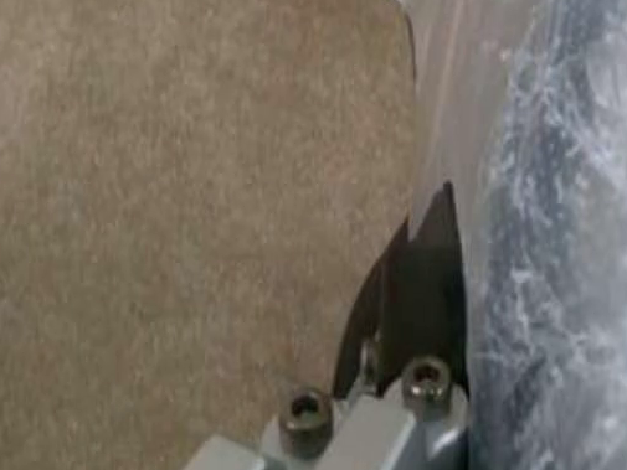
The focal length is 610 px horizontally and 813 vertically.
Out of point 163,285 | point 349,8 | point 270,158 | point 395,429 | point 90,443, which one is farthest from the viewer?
point 349,8

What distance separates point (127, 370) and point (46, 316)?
0.179 feet

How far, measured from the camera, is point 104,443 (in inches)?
15.12

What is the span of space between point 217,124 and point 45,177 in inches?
4.68

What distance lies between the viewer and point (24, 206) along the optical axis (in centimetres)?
42.7

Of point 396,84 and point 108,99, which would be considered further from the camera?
point 396,84

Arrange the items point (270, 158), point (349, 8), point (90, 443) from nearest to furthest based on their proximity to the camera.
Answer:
point (90, 443)
point (270, 158)
point (349, 8)

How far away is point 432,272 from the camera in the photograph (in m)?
0.118

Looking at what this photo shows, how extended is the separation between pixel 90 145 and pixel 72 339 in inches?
4.24

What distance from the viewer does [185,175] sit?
1.505 feet

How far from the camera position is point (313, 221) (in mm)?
465

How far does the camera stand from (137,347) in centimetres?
40.7

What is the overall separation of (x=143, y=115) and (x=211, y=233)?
86 millimetres

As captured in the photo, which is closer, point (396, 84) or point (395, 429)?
point (395, 429)

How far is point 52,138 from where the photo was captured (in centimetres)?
44.9

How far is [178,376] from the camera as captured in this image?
1.332 ft

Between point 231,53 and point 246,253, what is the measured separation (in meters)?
0.135

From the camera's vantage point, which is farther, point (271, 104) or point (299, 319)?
point (271, 104)

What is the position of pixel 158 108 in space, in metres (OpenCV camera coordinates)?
(-0.112, -0.071, 0.474)

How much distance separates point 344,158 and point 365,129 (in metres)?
0.029

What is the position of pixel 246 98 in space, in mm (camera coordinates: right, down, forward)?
(-50, -81, 492)

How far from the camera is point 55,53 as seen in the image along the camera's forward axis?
473 millimetres

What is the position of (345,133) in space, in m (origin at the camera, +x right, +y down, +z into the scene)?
(0.028, -0.063, 0.499)
